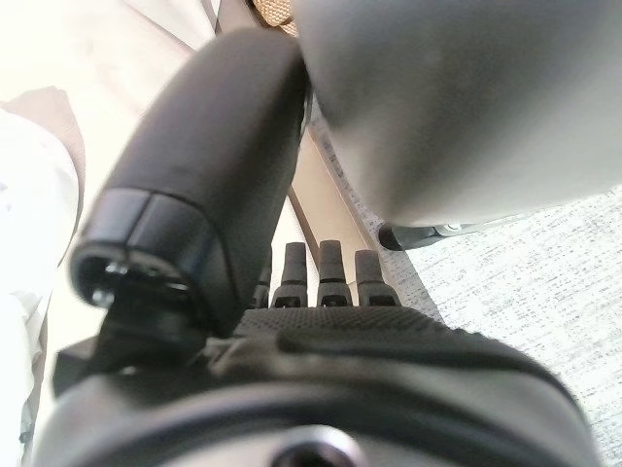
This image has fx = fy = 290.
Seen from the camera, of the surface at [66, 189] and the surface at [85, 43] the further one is the surface at [85, 43].
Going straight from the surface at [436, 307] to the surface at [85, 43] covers 68 cm.
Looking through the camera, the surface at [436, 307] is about 57 cm away.
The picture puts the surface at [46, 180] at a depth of 30 cm.
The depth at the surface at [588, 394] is 48 cm.
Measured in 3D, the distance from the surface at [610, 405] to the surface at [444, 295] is 30 cm.
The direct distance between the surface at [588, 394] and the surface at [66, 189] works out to 81 cm.
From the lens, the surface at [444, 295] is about 57 cm away.
